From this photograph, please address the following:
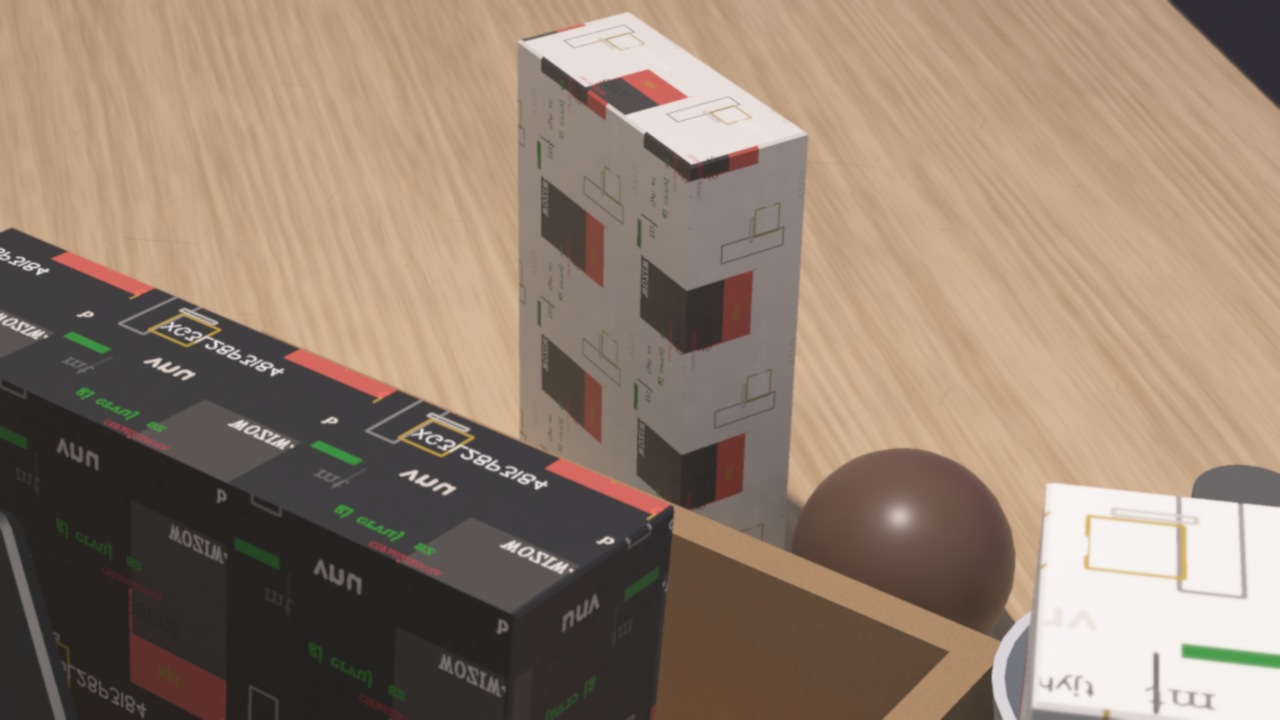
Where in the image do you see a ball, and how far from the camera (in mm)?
(913, 534), 766 mm

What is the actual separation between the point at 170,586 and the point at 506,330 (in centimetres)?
38.5

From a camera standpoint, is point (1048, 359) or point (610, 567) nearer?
point (610, 567)

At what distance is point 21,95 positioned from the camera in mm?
1119

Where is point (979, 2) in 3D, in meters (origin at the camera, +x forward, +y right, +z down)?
(1.215, 0.154, -0.162)

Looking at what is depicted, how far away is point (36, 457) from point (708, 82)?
0.831 feet

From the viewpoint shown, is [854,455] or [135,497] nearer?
[135,497]

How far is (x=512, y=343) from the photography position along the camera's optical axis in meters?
0.960

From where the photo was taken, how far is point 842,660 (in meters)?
0.719

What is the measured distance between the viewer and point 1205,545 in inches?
15.95

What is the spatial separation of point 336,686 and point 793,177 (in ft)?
0.805

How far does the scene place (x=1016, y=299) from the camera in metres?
0.993

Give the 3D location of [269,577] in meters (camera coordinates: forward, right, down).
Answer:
(0.571, -0.079, 0.046)

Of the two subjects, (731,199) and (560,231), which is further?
(560,231)

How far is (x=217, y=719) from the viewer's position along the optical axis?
59.9cm

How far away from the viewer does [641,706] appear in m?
0.591

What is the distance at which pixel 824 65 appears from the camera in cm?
115.7

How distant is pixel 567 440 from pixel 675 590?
11.0cm
